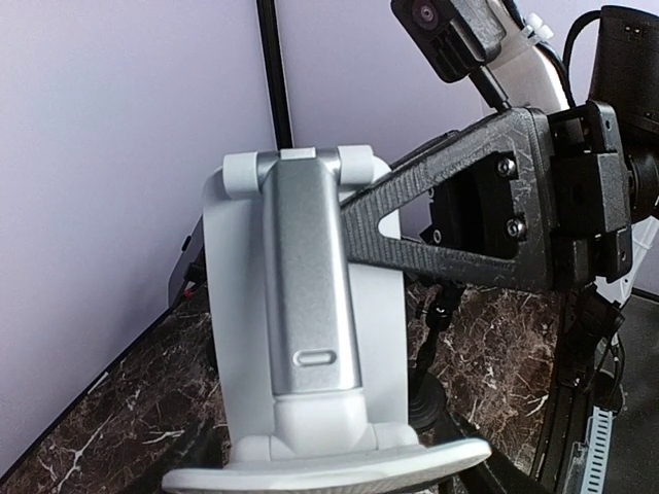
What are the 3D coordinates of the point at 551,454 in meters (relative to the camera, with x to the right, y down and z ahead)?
(0.335, 0.299, 0.378)

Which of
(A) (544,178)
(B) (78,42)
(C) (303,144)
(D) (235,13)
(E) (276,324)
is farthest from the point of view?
(C) (303,144)

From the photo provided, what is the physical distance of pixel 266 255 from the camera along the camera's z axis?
0.300ft

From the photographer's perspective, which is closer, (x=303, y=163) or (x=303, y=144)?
(x=303, y=163)

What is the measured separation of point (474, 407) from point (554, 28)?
640 millimetres

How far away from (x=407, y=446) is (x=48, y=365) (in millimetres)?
664

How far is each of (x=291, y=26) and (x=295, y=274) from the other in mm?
796

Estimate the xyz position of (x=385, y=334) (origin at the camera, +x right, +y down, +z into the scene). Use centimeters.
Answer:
(2.2, 2.9, 11.7)

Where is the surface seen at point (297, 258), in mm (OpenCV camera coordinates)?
(-6, 3, 88)

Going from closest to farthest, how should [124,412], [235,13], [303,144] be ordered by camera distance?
[124,412] < [235,13] < [303,144]

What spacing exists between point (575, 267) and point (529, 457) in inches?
18.17

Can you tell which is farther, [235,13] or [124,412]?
[235,13]

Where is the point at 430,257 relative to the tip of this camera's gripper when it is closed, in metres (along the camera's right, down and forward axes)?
(0.034, -0.051, 0.021)

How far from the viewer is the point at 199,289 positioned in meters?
0.725

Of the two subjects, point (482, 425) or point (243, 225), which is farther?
point (482, 425)

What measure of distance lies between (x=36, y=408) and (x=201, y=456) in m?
0.658

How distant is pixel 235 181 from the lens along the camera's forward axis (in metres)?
0.099

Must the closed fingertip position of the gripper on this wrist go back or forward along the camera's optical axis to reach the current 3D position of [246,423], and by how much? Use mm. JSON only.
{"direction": "forward", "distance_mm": 18}

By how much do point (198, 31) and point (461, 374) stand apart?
2.567ft

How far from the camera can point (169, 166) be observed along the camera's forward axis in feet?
2.043

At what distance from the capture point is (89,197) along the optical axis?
492mm

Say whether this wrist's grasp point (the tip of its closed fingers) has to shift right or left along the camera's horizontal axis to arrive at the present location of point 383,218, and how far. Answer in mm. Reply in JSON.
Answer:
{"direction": "right", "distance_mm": 17}

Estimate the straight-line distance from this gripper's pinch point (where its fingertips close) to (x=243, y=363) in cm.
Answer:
3.8

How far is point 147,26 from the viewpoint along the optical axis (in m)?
0.479

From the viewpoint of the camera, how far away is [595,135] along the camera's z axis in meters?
0.091

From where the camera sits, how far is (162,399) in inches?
20.44

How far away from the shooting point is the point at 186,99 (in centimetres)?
60.8
